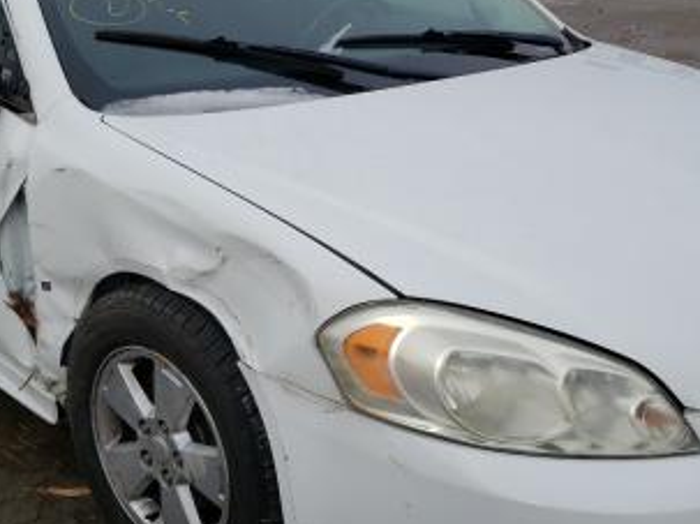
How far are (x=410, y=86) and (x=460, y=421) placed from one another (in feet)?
3.91

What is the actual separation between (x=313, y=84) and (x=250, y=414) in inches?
38.1

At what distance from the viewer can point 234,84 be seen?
112 inches

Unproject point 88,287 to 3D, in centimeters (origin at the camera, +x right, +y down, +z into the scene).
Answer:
(-59, 6, 266)

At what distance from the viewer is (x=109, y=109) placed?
8.83ft

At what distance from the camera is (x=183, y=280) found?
7.71 feet

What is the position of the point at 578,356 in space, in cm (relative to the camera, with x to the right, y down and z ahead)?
(38, 16, 198)

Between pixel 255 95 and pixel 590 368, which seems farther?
pixel 255 95

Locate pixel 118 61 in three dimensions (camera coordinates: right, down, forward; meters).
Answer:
(-0.56, -0.49, 2.85)

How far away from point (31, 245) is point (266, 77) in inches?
27.5

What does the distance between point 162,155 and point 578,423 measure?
1054 mm

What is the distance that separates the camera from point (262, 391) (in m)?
2.20

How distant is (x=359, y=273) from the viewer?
6.86ft

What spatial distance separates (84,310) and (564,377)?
1.21 metres

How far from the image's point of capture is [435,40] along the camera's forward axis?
3265mm

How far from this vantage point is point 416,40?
3.24 metres

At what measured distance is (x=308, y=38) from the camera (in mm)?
3108

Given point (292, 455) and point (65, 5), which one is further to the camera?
point (65, 5)

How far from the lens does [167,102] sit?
2735 millimetres

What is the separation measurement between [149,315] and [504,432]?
0.83 meters

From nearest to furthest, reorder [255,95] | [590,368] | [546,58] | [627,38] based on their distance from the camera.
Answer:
[590,368] → [255,95] → [546,58] → [627,38]

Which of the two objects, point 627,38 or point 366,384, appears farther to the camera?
point 627,38

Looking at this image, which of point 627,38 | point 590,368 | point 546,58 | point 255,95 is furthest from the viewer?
point 627,38
